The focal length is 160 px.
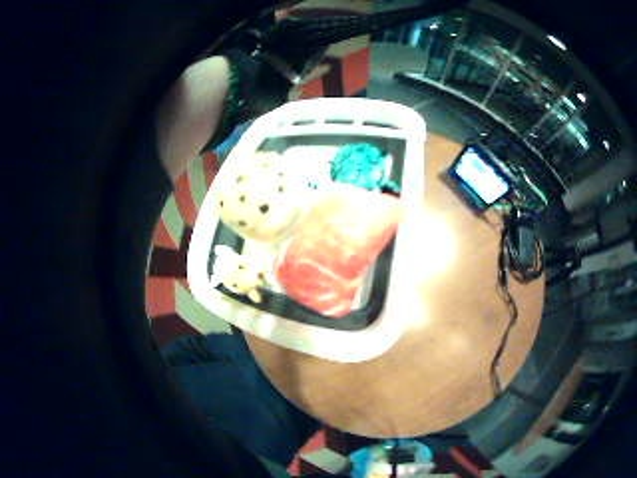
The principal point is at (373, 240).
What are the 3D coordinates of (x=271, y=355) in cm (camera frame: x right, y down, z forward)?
(-18.3, 20.6, 20.7)

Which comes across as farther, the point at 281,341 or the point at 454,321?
the point at 454,321

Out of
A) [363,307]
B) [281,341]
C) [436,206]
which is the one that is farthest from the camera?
[436,206]

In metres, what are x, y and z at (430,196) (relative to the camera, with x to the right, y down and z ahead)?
(0.109, -0.085, 0.290)

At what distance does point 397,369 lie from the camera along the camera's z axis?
21.1 centimetres

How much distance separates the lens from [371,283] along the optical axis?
218mm

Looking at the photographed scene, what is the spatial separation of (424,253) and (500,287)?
17.9 cm

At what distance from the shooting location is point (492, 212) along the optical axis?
286 mm

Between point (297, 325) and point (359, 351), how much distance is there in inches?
2.39

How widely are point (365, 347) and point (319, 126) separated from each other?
1.047 feet

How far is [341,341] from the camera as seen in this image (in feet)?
0.401

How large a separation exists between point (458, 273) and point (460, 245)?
0.051 m

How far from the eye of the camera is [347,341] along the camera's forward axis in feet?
0.401

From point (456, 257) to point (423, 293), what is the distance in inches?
3.46

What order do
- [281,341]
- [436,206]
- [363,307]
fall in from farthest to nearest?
[436,206], [363,307], [281,341]

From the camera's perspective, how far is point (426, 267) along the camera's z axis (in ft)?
0.846

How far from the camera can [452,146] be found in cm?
32.9

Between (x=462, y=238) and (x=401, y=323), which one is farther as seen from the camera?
(x=462, y=238)

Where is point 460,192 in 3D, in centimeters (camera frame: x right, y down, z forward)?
(17.9, -10.0, 29.5)

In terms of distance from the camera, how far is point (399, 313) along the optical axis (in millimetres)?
130

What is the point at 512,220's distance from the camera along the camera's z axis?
25.9 centimetres

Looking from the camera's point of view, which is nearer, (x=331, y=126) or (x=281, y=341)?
(x=281, y=341)

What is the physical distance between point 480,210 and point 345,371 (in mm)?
384
